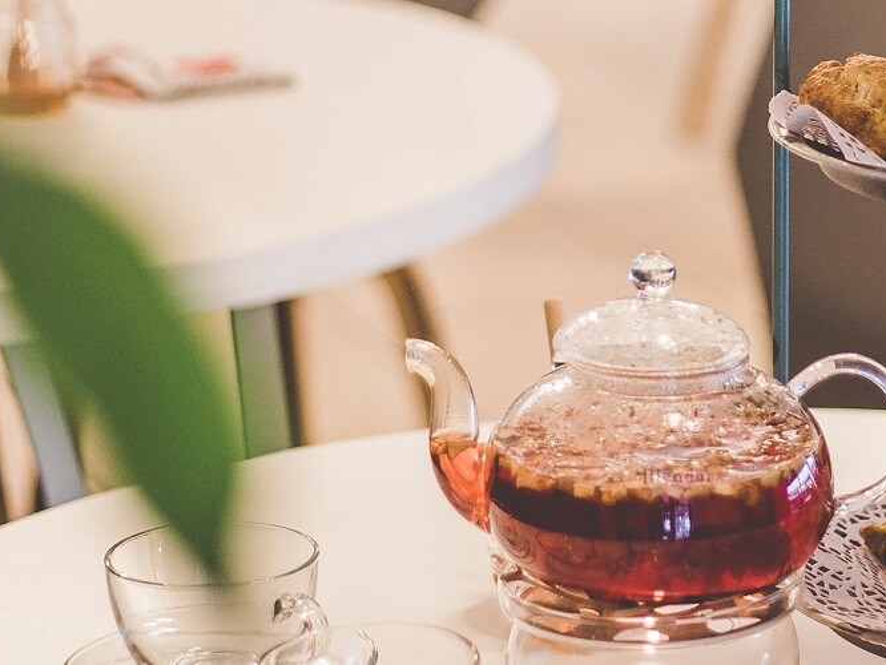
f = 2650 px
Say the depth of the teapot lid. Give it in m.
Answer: 1.124m from the camera.
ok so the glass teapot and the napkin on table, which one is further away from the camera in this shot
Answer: I'd go with the napkin on table.
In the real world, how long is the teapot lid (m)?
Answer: About 0.080m, I think.
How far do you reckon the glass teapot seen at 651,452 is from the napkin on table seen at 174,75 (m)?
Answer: Estimated: 0.848m.
